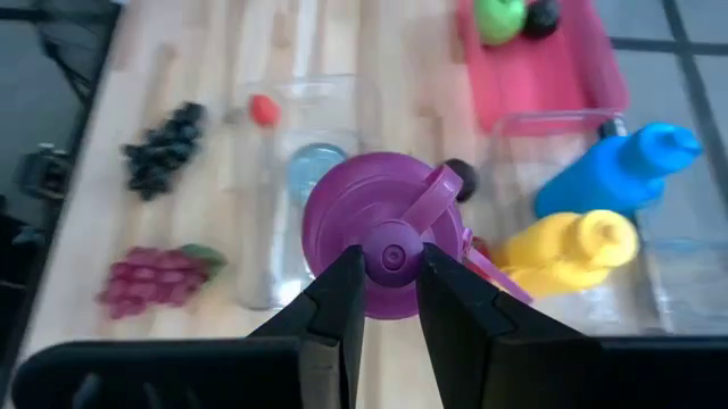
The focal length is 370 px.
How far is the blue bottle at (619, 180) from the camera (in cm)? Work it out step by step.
True span ≈ 7.4 cm
Edge pixels: (597, 144), (636, 208)
Span in the image = √((636 − 597)² + (208 − 144)²) = 75 px
Depth = focal length × true span / span in the image = 370 × 7.4 / 75 = 36.5 cm
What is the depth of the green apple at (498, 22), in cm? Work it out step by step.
True span ≈ 7.1 cm
Edge pixels: (476, 22), (523, 22)
Span in the image = 523 − 476 = 47 px
Depth = focal length × true span / span in the image = 370 × 7.1 / 47 = 55.9 cm
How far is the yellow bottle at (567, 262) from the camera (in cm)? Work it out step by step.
True span ≈ 7.0 cm
Edge pixels: (557, 214), (574, 291)
Span in the image = √((574 − 557)² + (291 − 214)²) = 79 px
Depth = focal length × true span / span in the image = 370 × 7.0 / 79 = 32.8 cm
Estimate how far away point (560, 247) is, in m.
0.329
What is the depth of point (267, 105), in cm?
50.1
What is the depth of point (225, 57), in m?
0.555
